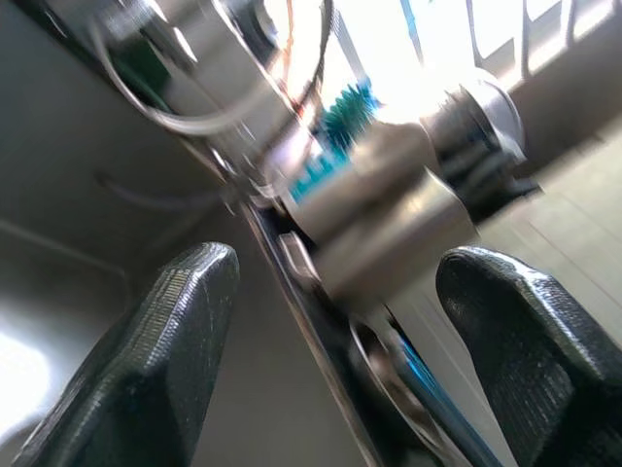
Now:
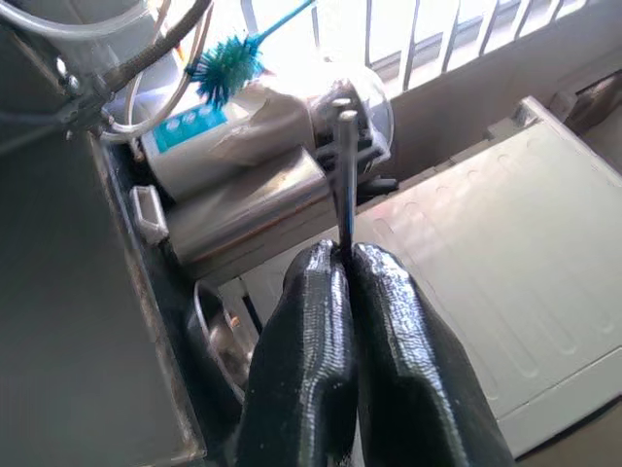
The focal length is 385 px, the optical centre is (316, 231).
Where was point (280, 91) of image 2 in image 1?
[397, 123]
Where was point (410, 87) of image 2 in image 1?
[532, 69]
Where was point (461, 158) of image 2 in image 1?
[607, 131]
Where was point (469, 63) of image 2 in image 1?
[600, 22]
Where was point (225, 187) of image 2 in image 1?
[358, 223]
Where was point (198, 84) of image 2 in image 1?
[323, 137]
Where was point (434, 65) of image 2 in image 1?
[556, 39]
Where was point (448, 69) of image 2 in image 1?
[575, 36]
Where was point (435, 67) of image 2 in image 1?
[558, 41]
